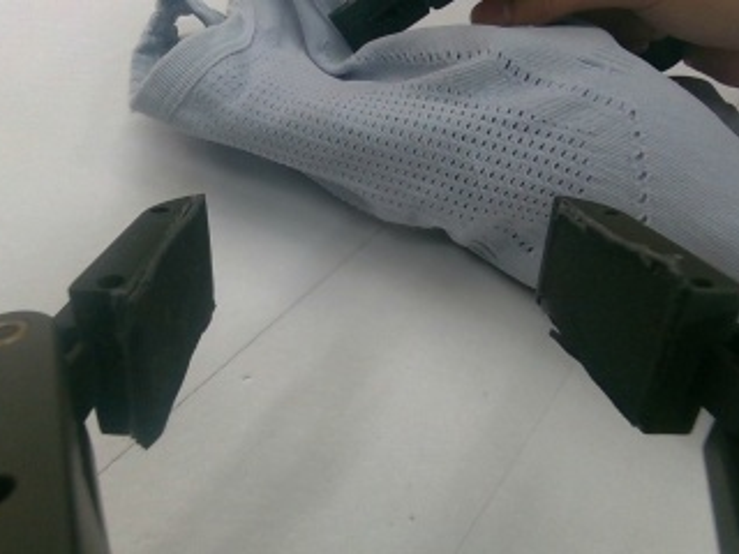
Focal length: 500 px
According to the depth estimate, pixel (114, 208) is 18.8 centimeters from the camera.
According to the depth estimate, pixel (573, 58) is 17.5 centimeters from the camera.
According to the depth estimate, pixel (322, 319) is 18.4 centimeters from the camera.
